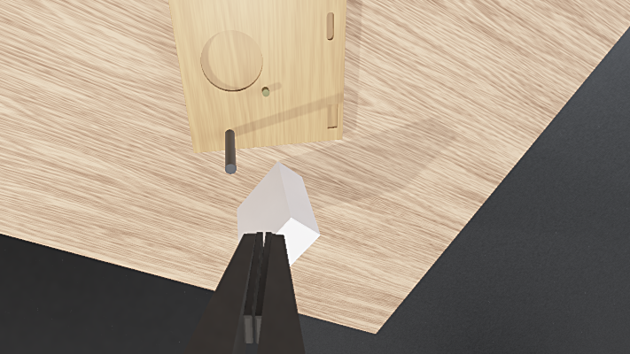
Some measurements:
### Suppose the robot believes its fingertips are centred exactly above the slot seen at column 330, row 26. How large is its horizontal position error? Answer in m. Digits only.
0.077

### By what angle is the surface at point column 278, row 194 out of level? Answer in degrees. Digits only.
90

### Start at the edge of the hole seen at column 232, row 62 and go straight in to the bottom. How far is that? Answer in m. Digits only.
0.005

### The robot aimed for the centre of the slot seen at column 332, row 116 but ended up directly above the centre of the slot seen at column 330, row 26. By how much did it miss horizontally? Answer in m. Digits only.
0.078

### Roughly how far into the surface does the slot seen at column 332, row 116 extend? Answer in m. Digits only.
0.003

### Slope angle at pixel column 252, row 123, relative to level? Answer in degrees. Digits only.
0

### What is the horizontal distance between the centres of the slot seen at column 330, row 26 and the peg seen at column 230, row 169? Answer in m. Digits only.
0.124

